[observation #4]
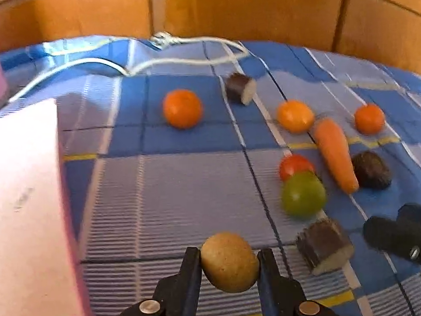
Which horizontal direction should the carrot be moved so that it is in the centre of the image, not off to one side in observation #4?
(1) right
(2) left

(2) left

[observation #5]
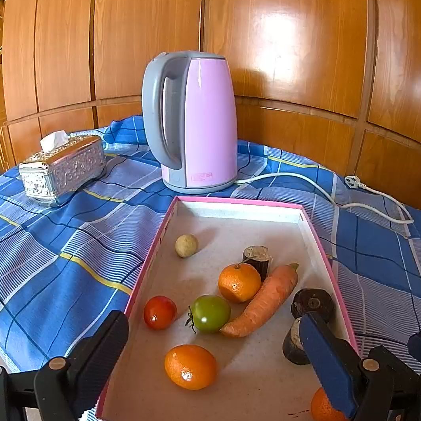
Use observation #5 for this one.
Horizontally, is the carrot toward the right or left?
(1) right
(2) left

(1) right

